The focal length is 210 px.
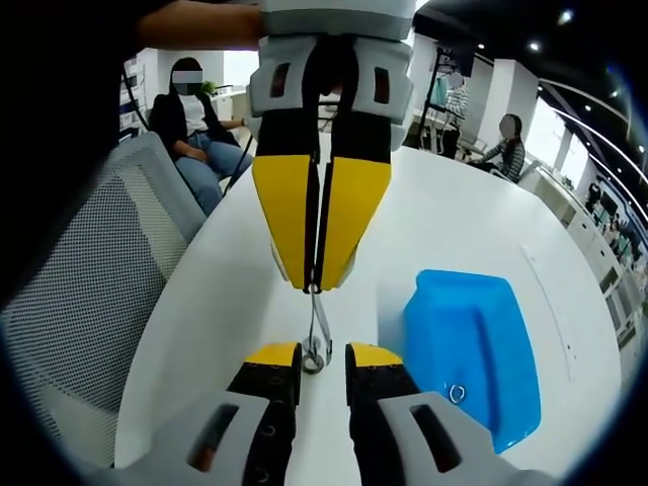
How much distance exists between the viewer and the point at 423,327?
0.481 feet

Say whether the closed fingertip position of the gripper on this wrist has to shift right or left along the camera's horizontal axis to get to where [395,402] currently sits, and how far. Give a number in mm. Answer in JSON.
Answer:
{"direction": "right", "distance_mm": 19}

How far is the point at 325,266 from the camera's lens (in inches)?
2.84

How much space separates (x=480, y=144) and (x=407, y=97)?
4.08 m

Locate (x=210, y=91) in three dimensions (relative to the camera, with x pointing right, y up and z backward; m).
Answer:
(-1.873, 2.530, -2.400)

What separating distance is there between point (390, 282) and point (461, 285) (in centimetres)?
7.9

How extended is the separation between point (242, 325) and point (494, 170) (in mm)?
2153

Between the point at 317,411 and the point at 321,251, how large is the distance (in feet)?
0.45

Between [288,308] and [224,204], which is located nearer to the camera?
[288,308]

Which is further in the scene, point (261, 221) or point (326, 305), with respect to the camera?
point (261, 221)

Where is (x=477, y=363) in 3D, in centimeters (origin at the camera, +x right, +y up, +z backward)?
(15.5, -11.9, -15.2)

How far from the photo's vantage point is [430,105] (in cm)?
132.0

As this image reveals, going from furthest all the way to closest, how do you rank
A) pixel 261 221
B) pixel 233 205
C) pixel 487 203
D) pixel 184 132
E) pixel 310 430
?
pixel 184 132
pixel 487 203
pixel 233 205
pixel 261 221
pixel 310 430

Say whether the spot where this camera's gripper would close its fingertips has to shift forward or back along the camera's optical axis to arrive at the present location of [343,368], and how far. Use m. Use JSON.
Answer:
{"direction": "forward", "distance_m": 0.031}

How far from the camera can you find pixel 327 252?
0.07 metres

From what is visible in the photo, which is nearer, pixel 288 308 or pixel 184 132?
pixel 288 308

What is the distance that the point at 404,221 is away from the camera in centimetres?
31.1

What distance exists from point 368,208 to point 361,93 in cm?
5.1

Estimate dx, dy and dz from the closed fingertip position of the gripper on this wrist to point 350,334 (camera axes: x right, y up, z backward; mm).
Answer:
(19, -17, -54)

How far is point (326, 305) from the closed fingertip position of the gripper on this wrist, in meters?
0.07

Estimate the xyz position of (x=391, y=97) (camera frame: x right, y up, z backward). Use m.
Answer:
(0.028, 0.063, -0.070)

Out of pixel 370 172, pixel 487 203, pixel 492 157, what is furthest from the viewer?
pixel 492 157

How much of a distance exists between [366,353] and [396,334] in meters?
0.11

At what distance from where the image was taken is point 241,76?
3.08 metres

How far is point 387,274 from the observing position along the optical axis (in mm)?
233

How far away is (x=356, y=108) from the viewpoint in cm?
7.1

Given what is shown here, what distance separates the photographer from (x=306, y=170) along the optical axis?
0.07 meters
